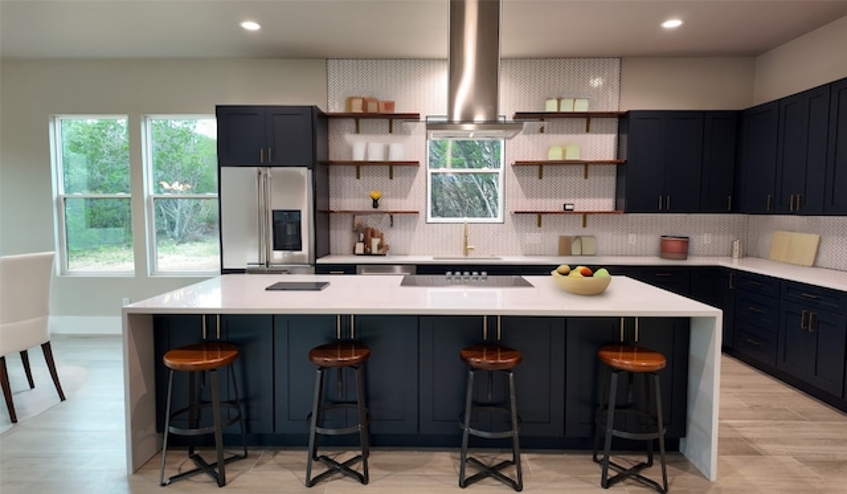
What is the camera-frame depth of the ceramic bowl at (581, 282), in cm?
269.8
